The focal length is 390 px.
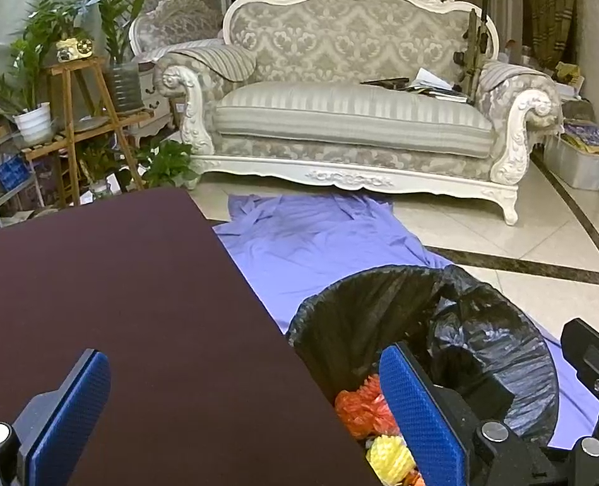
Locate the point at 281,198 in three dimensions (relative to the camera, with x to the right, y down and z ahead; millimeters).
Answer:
(-83, -207, 1790)

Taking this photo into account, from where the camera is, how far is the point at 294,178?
5.820ft

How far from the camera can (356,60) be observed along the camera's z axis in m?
1.988

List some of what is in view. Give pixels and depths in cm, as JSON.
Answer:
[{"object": "dark maroon cloth", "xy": [18, 331], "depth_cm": 24.4}, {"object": "black bag", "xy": [340, 312], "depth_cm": 41.5}]

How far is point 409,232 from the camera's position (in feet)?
5.035

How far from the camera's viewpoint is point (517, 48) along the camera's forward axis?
11.203 ft

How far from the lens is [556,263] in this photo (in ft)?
4.574

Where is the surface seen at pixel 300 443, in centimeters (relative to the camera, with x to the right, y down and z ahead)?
(0.4, 10.9, 19.1)

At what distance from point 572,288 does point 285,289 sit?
1.143 metres

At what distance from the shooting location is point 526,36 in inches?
120.34

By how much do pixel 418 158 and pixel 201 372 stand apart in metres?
1.564

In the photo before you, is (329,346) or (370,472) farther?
(329,346)

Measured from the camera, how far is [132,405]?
20.4 centimetres

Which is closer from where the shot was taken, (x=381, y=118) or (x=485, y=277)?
(x=485, y=277)

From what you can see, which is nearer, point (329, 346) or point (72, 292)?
point (72, 292)

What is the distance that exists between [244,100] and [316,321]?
58.27 inches

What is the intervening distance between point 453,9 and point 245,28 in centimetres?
124.4

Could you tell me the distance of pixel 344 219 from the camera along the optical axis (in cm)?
162.2
